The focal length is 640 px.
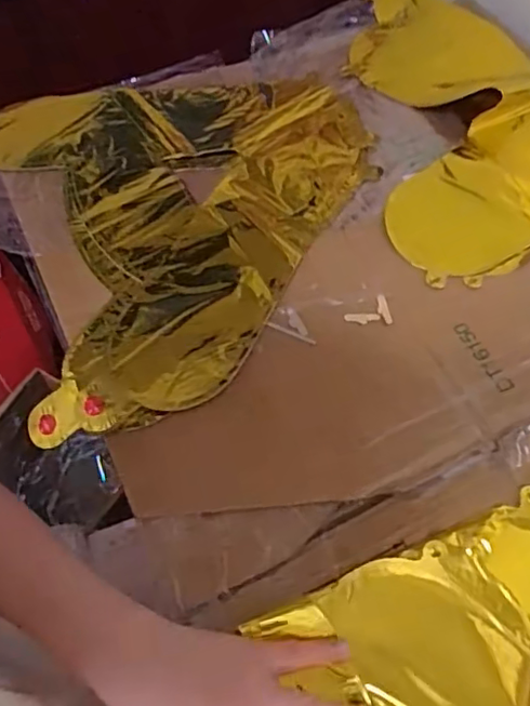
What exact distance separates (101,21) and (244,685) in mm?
1036

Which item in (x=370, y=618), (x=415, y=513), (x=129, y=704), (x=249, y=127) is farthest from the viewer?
(x=249, y=127)

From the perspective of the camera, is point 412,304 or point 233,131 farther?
point 233,131

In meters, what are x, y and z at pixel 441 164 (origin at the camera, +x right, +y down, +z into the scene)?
(0.164, -0.175, 0.594)

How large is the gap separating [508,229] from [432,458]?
23.0 cm

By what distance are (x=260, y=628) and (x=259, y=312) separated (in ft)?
0.76

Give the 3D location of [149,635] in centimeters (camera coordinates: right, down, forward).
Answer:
(-6.7, 16.3, 37.1)

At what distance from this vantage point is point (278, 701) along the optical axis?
363 millimetres

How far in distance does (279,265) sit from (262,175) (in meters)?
0.10

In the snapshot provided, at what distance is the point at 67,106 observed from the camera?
65.5cm

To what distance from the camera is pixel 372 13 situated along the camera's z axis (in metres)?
0.70

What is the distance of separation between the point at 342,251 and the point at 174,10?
2.301 ft

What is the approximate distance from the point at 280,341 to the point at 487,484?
0.593ft

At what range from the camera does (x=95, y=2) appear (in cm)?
99.7

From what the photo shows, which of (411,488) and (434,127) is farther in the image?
(434,127)

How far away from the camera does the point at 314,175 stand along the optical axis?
0.59 m

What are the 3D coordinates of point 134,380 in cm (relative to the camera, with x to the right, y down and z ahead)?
(-9.8, 2.0, 47.8)

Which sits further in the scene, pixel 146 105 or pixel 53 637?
pixel 146 105

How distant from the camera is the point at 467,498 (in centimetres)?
43.7

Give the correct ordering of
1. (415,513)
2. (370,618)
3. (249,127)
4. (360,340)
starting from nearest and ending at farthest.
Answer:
(370,618) < (415,513) < (360,340) < (249,127)

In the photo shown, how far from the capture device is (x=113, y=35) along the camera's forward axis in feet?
3.48

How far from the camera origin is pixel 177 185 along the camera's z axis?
0.58 m

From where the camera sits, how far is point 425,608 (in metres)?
0.39
